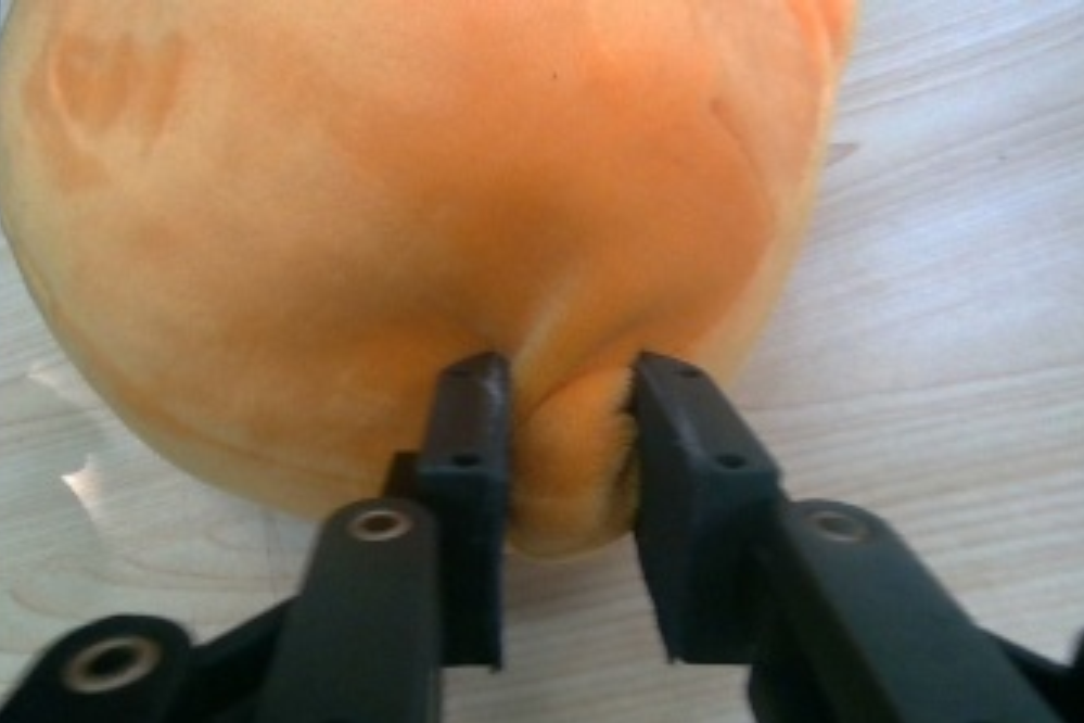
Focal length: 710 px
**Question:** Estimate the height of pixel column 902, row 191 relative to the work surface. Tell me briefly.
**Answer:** Measured up from the work surface, pixel column 902, row 191 is at 0.000 m.

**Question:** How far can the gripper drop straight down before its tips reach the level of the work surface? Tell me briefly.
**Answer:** To bring its tips level with the work surface, the hand must descend 0.043 m.

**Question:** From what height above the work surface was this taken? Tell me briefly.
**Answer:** The camera is 0.153 m above the work surface.

